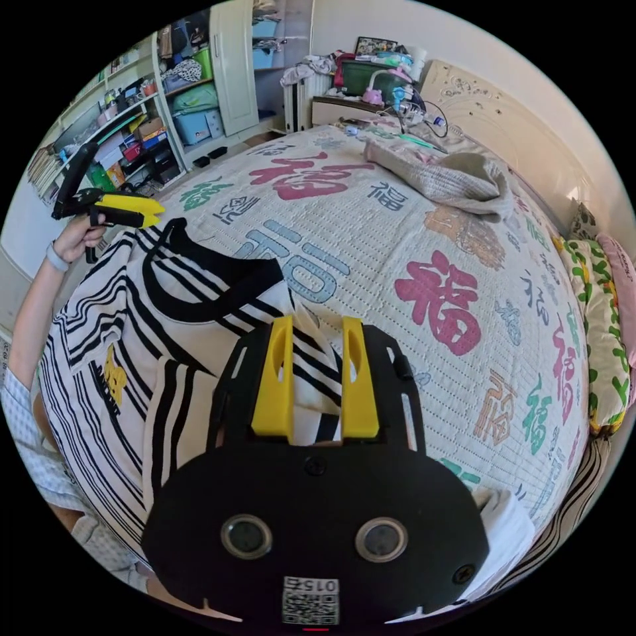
I'd like to know which is nearer the camera: the spot at pixel column 390, row 196 or the spot at pixel column 410, row 245.
Should be the spot at pixel column 410, row 245.
I'd like to know which is nearer the camera: the spot at pixel column 305, row 191 or the spot at pixel column 233, row 409.
Should be the spot at pixel column 233, row 409.
I'd like to know which is nearer the camera: the spot at pixel column 300, row 375 or the spot at pixel column 199, row 237.
Should be the spot at pixel column 300, row 375.
How far is the spot at pixel column 410, row 245 located from the spot at pixel column 233, row 409? A rough figure will do.
They're about 11 inches apart.
How far does the spot at pixel column 332, row 292 lie from the point of view of this shot? A rough figure will do.
Depth: 8 inches.
how far the spot at pixel column 332, row 292 from the spot at pixel column 305, row 191
A rough figure will do.
roughly 9 inches
